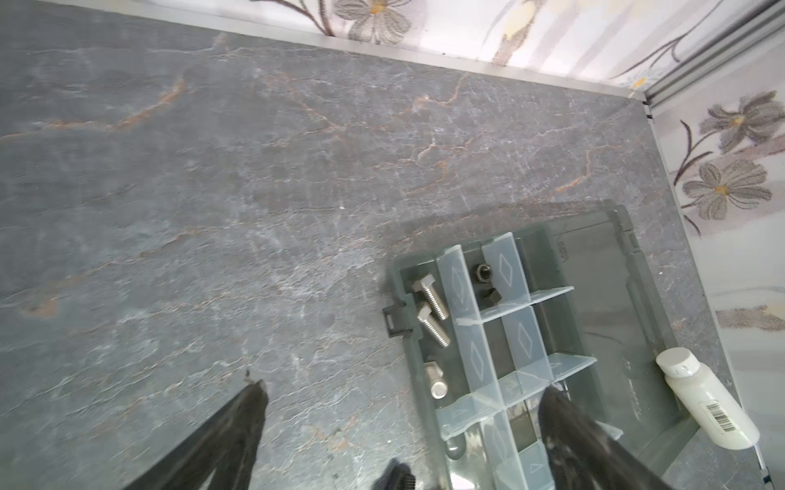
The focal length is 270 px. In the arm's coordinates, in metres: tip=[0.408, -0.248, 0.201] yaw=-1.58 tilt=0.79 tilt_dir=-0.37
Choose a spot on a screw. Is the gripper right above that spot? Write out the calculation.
Screw: pixel (423, 284)
Going straight down, the gripper lands at: (335, 349)
Error right in the picture ≈ 0.080 m
Error up in the picture ≈ 0.058 m
Picture right, in the arm's axes = (cos(yaw), sin(yaw)) = (cos(-1.58), sin(-1.58)) = (-0.009, -1.000)
Picture up, in the arm's axes = (-sin(yaw), cos(yaw)) = (1.000, -0.009)
Move = error right × picture right + error up × picture up = 0.080 × (-0.009, -1.000) + 0.058 × (1.000, -0.009) = (0.057, -0.081) m
Goal = tip + move = (0.408, -0.248) + (0.057, -0.081) = (0.465, -0.329) m
Length of the move = √(0.057² + (-0.081)²) = 0.099 m
Lined up (within 0.02 m)? 0.099 ≥ 0.02, so no
